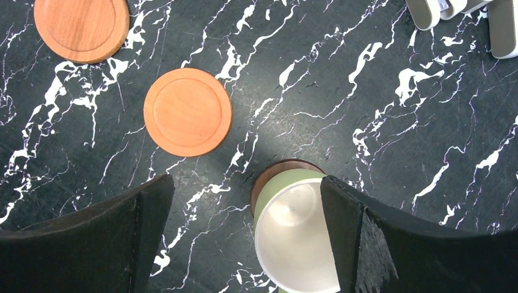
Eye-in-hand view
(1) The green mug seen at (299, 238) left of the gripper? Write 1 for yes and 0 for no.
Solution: 0
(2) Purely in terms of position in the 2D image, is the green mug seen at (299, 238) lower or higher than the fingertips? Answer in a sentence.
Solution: In the 2D image, the green mug seen at (299, 238) appears lower than the fingertips.
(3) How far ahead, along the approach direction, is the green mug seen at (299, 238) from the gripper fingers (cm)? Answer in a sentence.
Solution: Along the tool axis, the green mug seen at (299, 238) sits beyond the tool tip by 1.6 cm.
